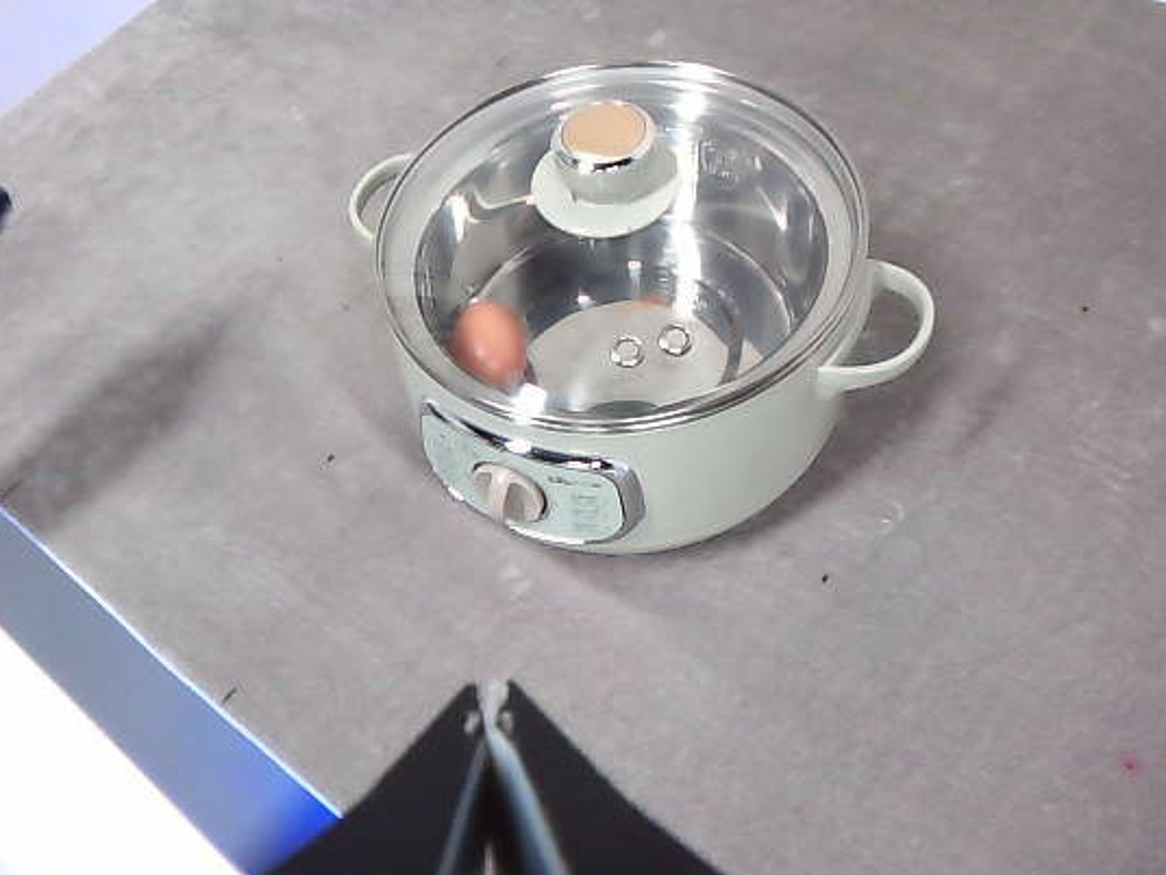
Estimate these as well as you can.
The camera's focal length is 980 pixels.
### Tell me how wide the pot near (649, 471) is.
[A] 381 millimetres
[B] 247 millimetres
[B] 247 millimetres

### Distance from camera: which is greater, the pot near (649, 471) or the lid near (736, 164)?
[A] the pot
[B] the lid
[B] the lid

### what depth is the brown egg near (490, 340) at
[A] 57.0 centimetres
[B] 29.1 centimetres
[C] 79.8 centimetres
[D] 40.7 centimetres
[A] 57.0 centimetres

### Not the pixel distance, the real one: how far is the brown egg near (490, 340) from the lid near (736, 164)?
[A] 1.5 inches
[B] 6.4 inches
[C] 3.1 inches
[B] 6.4 inches

